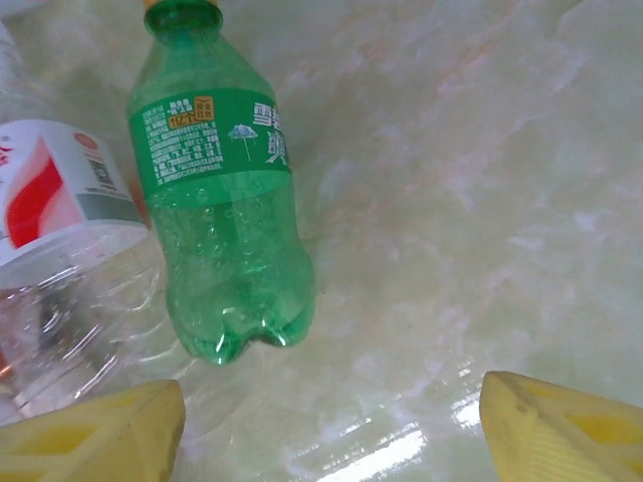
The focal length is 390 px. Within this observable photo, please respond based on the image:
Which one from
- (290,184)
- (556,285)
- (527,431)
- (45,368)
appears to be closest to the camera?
(527,431)

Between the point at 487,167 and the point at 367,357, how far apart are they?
0.109 metres

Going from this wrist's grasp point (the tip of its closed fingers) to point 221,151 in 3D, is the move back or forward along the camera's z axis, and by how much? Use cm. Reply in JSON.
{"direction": "forward", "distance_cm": 4.5}

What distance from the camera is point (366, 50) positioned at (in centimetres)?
19.0

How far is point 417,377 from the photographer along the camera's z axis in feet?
0.623

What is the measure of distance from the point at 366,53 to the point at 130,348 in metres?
0.194

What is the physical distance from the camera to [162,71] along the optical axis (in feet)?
0.476

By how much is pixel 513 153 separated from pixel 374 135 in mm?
66

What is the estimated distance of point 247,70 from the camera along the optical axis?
0.153 m

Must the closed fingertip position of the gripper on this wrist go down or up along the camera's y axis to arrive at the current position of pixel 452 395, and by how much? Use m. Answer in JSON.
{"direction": "down", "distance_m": 0.038}

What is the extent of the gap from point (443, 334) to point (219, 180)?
126 mm

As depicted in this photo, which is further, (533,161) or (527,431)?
(533,161)

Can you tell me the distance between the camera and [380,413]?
0.629ft

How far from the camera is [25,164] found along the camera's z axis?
147 millimetres

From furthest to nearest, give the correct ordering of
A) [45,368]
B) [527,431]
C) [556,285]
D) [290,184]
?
[45,368]
[556,285]
[290,184]
[527,431]

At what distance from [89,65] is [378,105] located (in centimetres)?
15.4

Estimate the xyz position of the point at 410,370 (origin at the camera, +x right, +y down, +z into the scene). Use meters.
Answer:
(0.042, 0.063, 0.190)

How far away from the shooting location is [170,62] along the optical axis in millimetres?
147

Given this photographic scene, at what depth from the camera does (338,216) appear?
19.3 cm

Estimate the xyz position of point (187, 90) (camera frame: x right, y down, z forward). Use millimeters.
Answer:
(-49, -54, 138)

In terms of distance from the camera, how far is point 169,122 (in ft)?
0.452

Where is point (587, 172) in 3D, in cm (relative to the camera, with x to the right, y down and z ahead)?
(12.3, -3.2, 18.0)

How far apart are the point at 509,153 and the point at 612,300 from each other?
8.3cm

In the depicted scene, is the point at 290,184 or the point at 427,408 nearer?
the point at 290,184

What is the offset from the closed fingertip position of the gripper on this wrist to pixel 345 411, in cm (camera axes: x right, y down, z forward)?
(0.9, 4.8, 10.1)

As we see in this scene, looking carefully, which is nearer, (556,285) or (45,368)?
(556,285)

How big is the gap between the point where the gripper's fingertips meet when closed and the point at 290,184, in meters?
0.093
